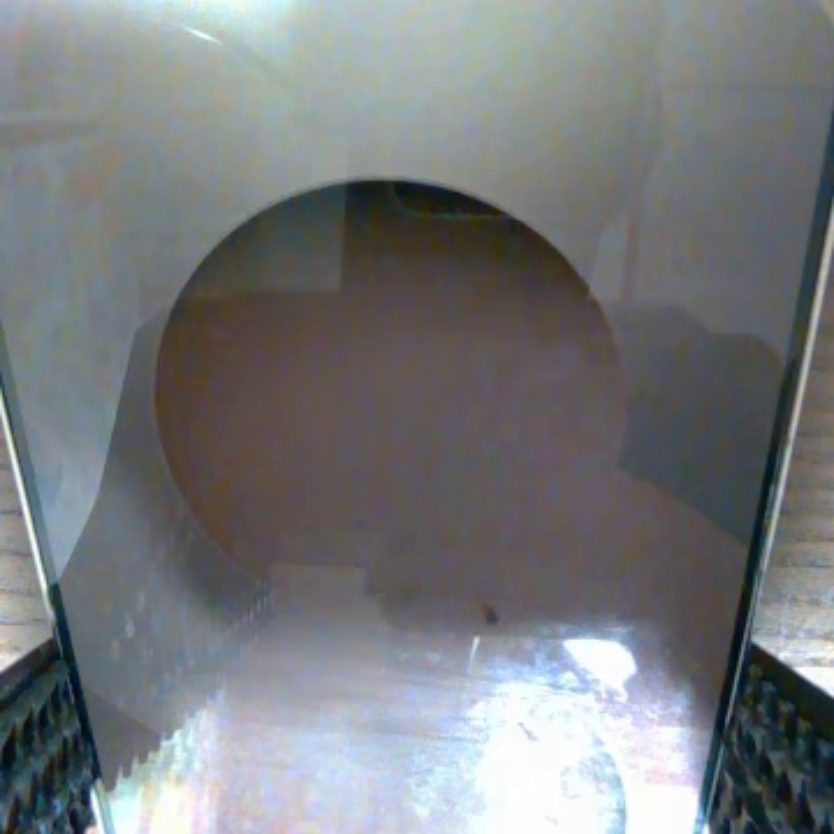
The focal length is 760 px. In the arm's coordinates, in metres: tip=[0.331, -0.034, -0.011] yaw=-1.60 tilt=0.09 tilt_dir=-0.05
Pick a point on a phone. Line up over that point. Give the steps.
Phone: pixel (399, 244)
Spot straight below the gripper: (410, 684)
Offset right in the picture ≈ -0.002 m
Offset up in the picture ≈ 0.056 m
Picture right, in the arm's axes = (cos(yaw), sin(yaw)) = (cos(-1.60), sin(-1.60)) = (-0.029, -1.000)
Picture up, in the arm's axes = (-sin(yaw), cos(yaw)) = (1.000, -0.029)
Move = offset right × picture right + offset up × picture up = -0.002 × (-0.029, -1.000) + 0.056 × (1.000, -0.029) = (0.056, 0.000) m
New position = tip + move = (0.331, -0.034) + (0.056, 0.000) = (0.387, -0.034) m
Length of the move = √(0.056² + 0.000²) = 0.056 m
Already lined up (within 0.02 m)? 0.056 ≥ 0.02, so no
